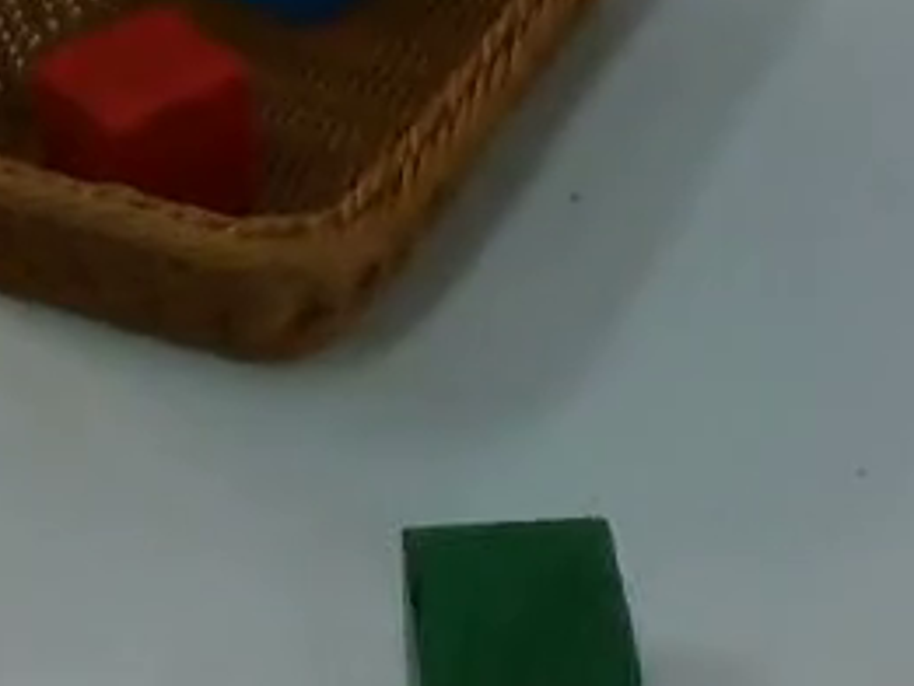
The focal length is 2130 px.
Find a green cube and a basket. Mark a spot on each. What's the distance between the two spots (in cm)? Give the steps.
Green cube: pixel (516, 663), depth ≈ 47.1 cm
Basket: pixel (236, 288), depth ≈ 59.2 cm
Offset across the image ≈ 10.4 cm
Depth offset = 59.2 - 47.1 = 12.1 cm
Straight-line distance = √(offset across the image² + depth offset²) = √(10.4² + 12.1²) = 16.0 cm
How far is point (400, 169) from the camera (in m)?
0.577
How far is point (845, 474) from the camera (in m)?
0.571
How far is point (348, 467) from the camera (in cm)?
58.8
